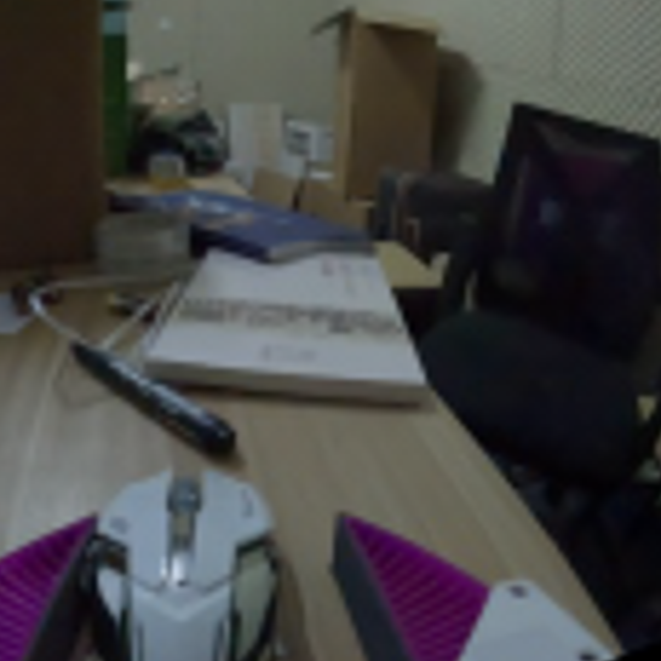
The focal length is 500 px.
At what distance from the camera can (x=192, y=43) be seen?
3148mm

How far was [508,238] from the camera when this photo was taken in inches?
46.39

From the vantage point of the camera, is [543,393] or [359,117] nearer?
[543,393]

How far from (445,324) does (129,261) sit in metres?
0.777

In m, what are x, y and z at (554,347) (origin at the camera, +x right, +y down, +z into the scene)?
(0.499, 0.036, 1.022)

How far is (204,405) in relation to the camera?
0.943 ft

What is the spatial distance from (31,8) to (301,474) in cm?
48.3

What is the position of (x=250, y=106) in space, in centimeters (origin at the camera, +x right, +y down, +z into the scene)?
(-47.6, -150.0, 310.5)

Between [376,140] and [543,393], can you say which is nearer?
[543,393]

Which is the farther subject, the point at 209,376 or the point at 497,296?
the point at 497,296

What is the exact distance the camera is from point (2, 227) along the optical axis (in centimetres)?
43.4

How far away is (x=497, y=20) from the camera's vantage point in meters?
1.624

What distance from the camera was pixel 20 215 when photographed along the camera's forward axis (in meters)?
0.438

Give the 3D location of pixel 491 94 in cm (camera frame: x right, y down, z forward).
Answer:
(69.5, -91.7, 178.5)

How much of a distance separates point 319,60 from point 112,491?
3.871 m

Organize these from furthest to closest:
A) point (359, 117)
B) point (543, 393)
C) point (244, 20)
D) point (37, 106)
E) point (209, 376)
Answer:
point (244, 20) > point (359, 117) > point (543, 393) > point (37, 106) > point (209, 376)

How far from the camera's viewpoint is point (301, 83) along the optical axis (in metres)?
3.499

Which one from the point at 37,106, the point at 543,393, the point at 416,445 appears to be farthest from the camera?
the point at 543,393

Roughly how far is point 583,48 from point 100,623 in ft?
5.756

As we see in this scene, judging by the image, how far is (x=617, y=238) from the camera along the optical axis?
1028 millimetres

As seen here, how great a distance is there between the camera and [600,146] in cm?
107.2

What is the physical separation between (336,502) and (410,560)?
112 mm

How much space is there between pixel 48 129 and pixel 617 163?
1.216 m
